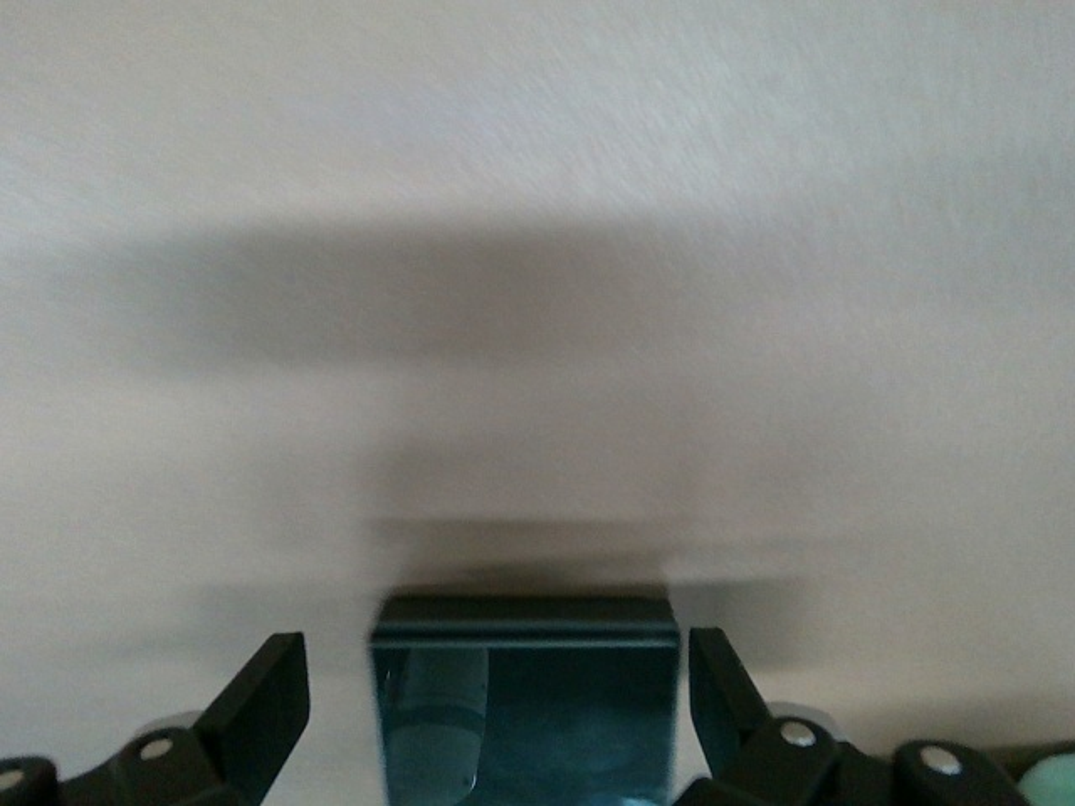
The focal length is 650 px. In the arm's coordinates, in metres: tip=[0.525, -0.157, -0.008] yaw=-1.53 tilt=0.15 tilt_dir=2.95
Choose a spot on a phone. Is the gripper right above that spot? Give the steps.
Phone: pixel (524, 696)
Where the gripper would land: (498, 642)
Offset right in the picture ≈ 0.008 m
Offset up in the picture ≈ -0.003 m
Picture right, in the arm's axes = (cos(yaw), sin(yaw)) = (cos(-1.53), sin(-1.53)) = (0.041, -0.999)
Picture up, in the arm's axes = (-sin(yaw), cos(yaw)) = (0.999, 0.041)
Move = offset right * picture right + offset up * picture up = 0.008 * (0.041, -0.999) + (-0.003) * (0.999, 0.041) = (-0.003, -0.008) m
New position = tip + move = (0.525, -0.157) + (-0.003, -0.008) = (0.522, -0.165) m
Distance to move = sqrt((-0.003)^2 + (-0.008)^2) = 0.009 m
Lined up (within 0.02 m)? 0.009 < 0.02, so yes
